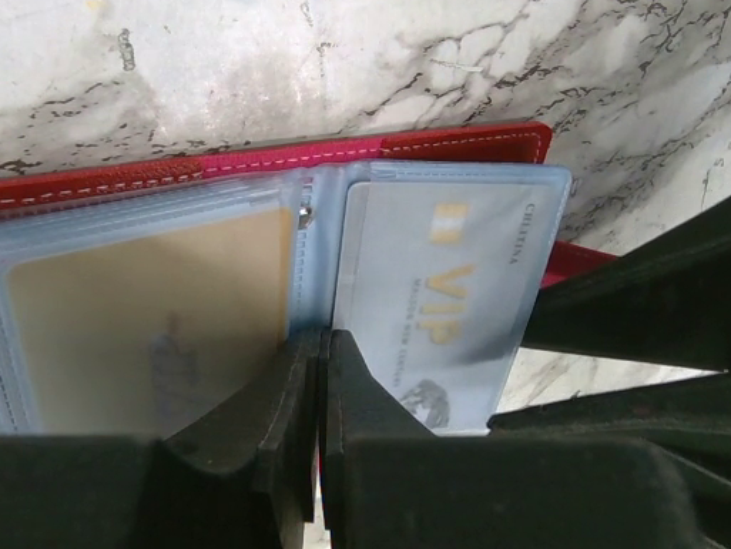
How far is the point at (x=127, y=253) from where the picture was taken?
A) 6.3 centimeters
B) 9.8 centimeters

B

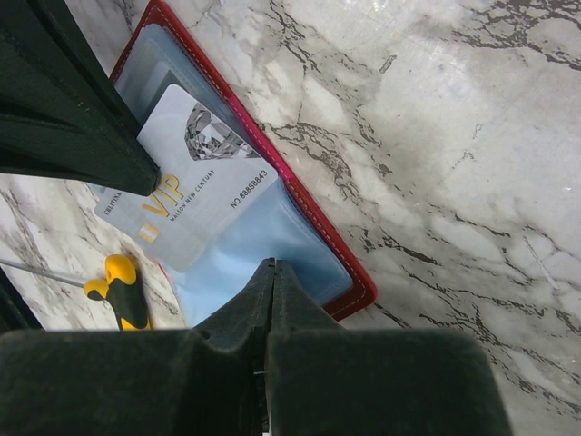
How far is the point at (x=536, y=184) from where the picture was taken?
A) 10.2 centimeters
B) 21.6 centimeters

A

